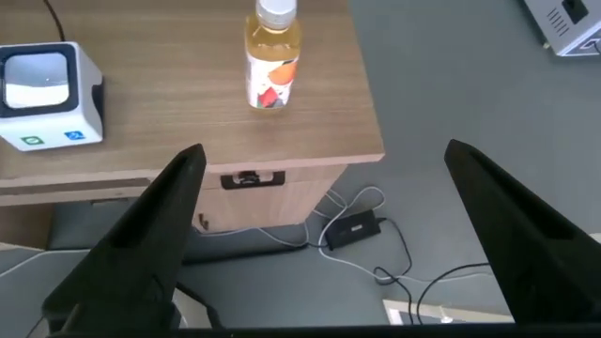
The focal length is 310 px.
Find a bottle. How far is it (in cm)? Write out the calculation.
Pixel: (272, 32)
Edge pixels: (247, 54), (299, 54)
Apparent size = 299 - 247 = 52 px
Physical size ≈ 5.6 cm
Depth = focal length · physical size / apparent size = 310 · 5.6 / 52 = 33.4 cm
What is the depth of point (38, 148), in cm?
37.3
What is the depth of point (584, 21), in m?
1.362
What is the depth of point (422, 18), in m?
1.584
